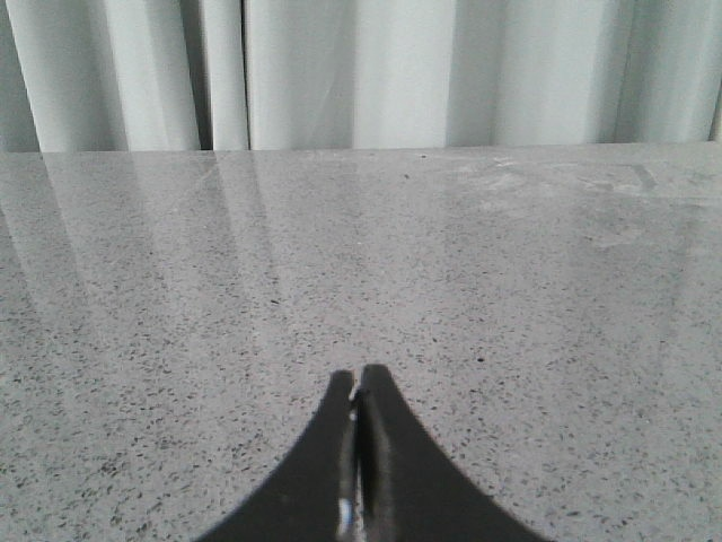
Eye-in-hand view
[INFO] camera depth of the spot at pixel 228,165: 23.7 in
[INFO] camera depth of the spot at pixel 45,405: 9.9 in
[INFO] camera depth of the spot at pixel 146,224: 17.9 in
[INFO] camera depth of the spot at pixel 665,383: 9.9 in
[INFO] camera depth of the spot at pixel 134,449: 8.8 in
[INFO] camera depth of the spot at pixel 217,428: 9.2 in
